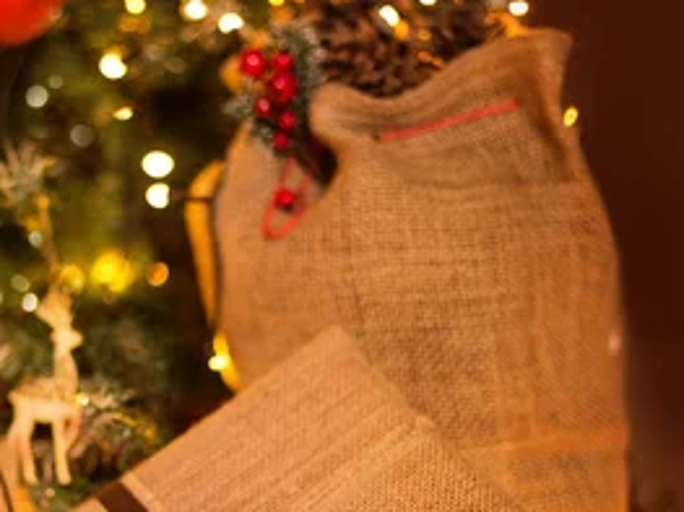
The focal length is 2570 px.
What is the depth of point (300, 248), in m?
1.620
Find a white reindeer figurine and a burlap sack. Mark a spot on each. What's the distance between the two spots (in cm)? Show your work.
White reindeer figurine: at (50, 396), depth ≈ 165.6 cm
Burlap sack: at (461, 318), depth ≈ 158.2 cm
Gap across the image ≈ 26.1 cm
Depth gap = 165.6 − 158.2 = 7.4 cm
Distance = √(gap across the image² + depth gap²) = √(26.1² + 7.4²) = 27.1 cm
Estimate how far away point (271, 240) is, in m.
1.644
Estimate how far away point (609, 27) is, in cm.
193.3
